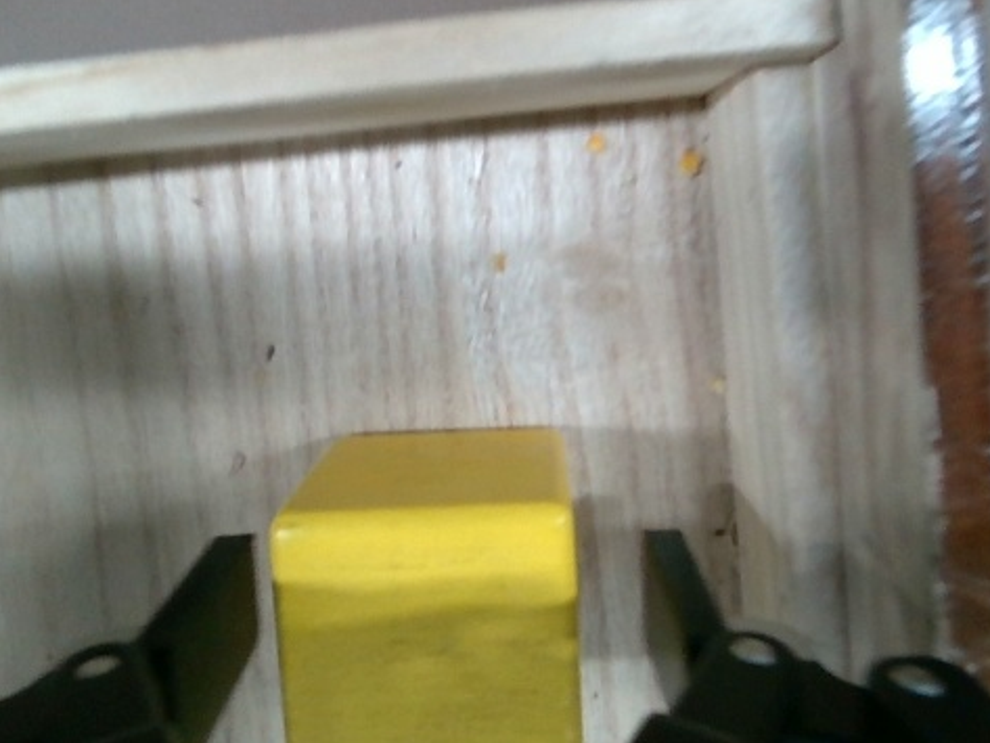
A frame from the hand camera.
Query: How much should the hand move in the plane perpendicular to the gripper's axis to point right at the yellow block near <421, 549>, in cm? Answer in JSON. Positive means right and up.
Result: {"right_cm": -0.2, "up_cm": 1.9}
